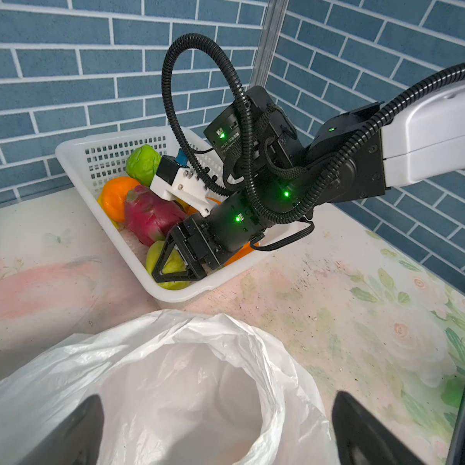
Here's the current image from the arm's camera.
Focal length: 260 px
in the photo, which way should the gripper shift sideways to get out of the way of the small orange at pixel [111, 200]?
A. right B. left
A
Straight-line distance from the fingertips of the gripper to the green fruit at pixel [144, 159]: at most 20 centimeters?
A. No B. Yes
A
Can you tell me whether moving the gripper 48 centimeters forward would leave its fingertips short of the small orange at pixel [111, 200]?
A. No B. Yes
A
